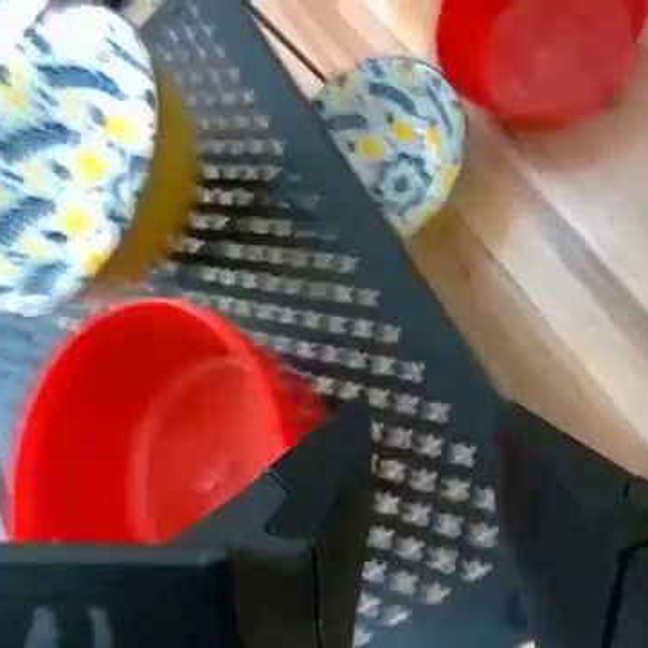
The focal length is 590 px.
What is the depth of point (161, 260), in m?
0.26
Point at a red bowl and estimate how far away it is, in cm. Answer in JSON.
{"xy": [170, 413], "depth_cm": 22.2}
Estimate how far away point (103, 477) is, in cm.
22.3
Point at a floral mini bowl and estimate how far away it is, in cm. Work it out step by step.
Pixel: (389, 107)
Endpoints: (358, 63), (447, 196)
Size in pixels = √((447 - 358)² + (196 - 63)²) = 160 px
Physical size ≈ 9.6 cm
Depth = focal length × physical size / size in pixels = 590 × 9.6 / 160 = 35.4 cm
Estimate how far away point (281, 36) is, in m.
0.46
